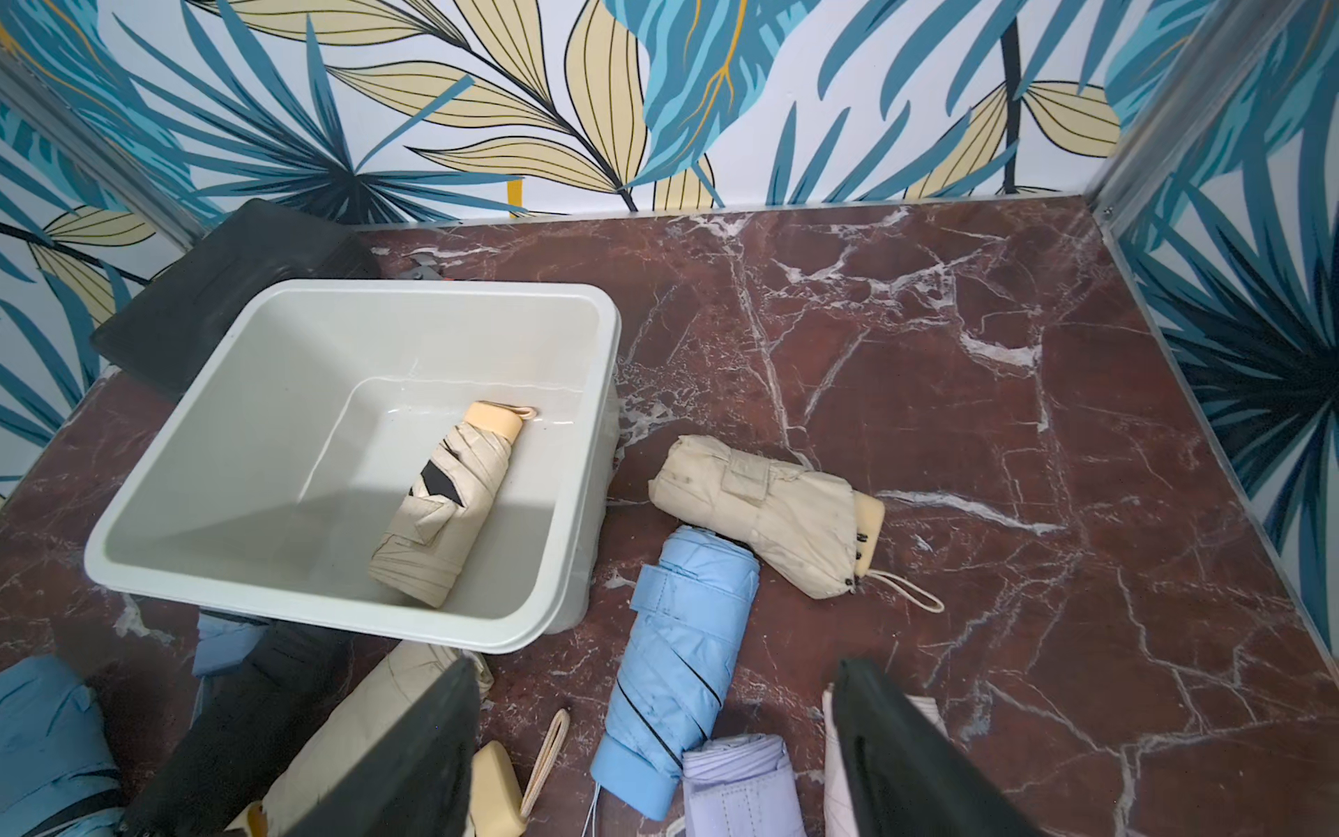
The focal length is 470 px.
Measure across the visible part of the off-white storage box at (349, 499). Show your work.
True size ≈ 22.2 cm
Opposite edges: (330, 625), (384, 280)
Size in the image = √((384 − 330)² + (625 − 280)²) = 349 px
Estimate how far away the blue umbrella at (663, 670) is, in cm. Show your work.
True size ≈ 7.1 cm
Opposite edges: (623, 659), (728, 688)
Size in the image = √((728 − 623)² + (688 − 659)²) = 109 px
Distance = focal length × true size / size in the image = 470 × 7.1 / 109 = 30.6 cm
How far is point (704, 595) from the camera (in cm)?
31.9
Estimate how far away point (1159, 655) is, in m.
0.307
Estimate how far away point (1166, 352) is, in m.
0.407
